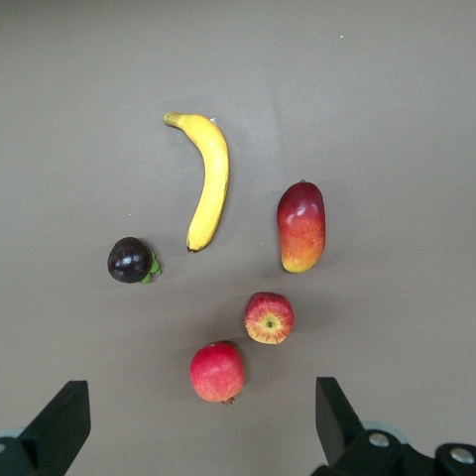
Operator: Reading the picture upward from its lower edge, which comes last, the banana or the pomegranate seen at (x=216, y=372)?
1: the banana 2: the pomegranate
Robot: 1
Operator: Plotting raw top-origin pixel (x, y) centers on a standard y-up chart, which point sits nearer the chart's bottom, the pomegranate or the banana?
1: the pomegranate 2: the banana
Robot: 2
